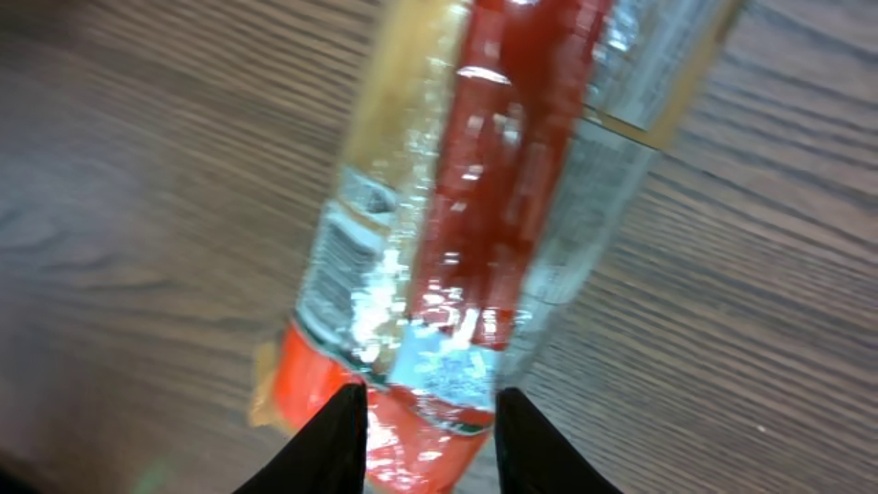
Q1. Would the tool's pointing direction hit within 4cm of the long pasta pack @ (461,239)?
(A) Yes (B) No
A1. (A) Yes

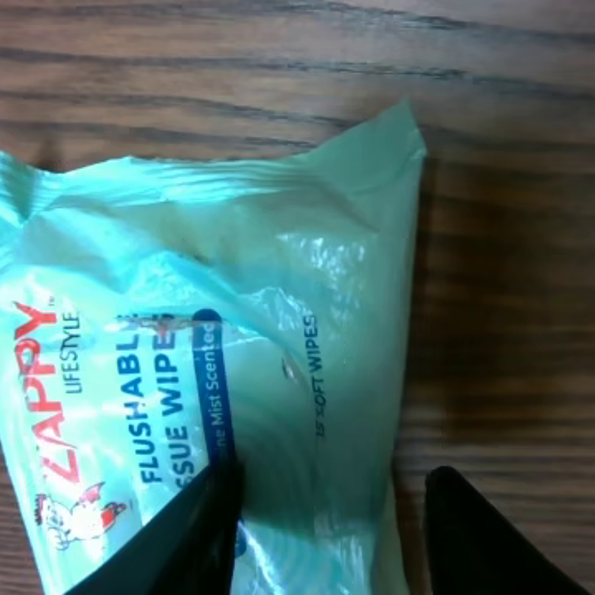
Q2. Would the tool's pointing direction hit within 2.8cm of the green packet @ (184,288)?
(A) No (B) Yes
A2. (A) No

